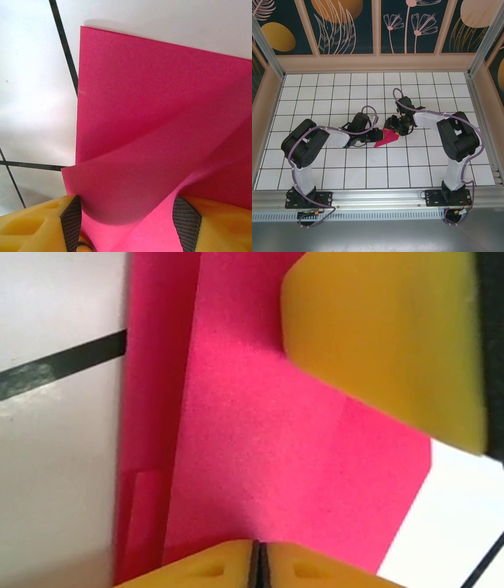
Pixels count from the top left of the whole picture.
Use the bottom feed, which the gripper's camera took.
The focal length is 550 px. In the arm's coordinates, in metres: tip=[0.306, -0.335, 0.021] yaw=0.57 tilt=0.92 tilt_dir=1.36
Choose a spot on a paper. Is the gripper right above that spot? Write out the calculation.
Paper: at (270, 433)
Where the gripper would land: (216, 555)
Error right in the picture: about 0.008 m
Error up in the picture: about 0.023 m
Picture right, in the arm's axes = (cos(yaw), sin(yaw)) = (cos(0.57), sin(0.57)) = (0.842, 0.540)
Picture up, in the arm's axes = (-sin(yaw), cos(yaw)) = (-0.540, 0.842)
Move = error right * picture right + error up * picture up = 0.008 * (0.842, 0.540) + 0.023 * (-0.540, 0.842) = (-0.006, 0.024) m
New position = tip + move = (0.306, -0.335) + (-0.006, 0.024) = (0.300, -0.311) m
Distance to move = sqrt((-0.006)^2 + 0.024^2) = 0.025 m
Lined up (within 0.02 m)? 0.025 >= 0.02, so no
